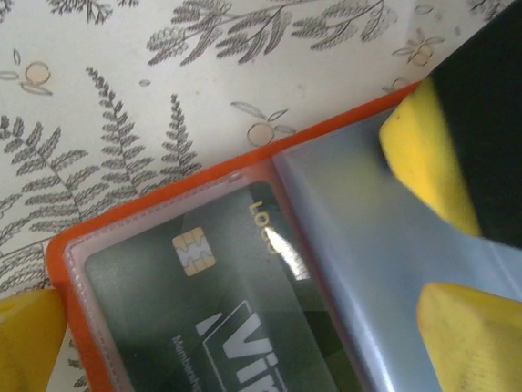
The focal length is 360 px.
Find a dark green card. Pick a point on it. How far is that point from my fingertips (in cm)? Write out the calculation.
Where the fingertips would meet: pixel (240, 303), depth ≈ 9.4 cm
Dark green card: pixel (210, 303), depth ≈ 9.3 cm
Ahead = object depth - fingertip depth = 9.3 - 9.4 = -0.1 cm
Right of the fingertips ≈ -0.8 cm
Down from the fingertips ≈ 0.0 cm
Total distance = sqrt(ahead^2 + right^2 + down^2) = sqrt((-0.1)^2 + (-0.8)^2 + 0.0^2) = 0.8 cm
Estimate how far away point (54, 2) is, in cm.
11.5
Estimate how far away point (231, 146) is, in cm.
11.5
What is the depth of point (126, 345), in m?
0.092
